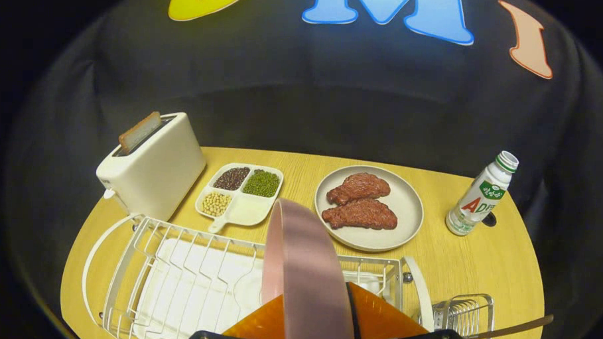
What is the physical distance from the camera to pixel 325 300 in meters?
0.07

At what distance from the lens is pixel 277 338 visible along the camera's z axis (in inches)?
2.47

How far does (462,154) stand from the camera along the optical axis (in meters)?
0.45

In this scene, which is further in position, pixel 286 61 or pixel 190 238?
pixel 286 61

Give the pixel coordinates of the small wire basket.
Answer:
[466,318]

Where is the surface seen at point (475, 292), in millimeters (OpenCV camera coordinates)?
(268, 209, 201)

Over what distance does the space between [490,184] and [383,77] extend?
316mm

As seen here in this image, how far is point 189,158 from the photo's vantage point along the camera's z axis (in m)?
0.43

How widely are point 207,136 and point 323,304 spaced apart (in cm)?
61.2

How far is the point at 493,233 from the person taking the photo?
29.5cm

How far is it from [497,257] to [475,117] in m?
0.36

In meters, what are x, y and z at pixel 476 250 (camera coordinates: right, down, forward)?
(0.313, 0.155, 0.270)

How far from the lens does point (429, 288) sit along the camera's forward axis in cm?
22.9

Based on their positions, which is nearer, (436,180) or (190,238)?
(190,238)

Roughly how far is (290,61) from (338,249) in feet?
1.43

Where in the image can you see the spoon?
(512, 329)

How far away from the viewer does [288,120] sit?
517 millimetres

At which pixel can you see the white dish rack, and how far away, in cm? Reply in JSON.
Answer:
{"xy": [160, 278], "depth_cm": 25.3}

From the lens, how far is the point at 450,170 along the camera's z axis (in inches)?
19.21

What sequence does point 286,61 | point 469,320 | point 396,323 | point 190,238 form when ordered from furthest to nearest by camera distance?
1. point 286,61
2. point 190,238
3. point 469,320
4. point 396,323
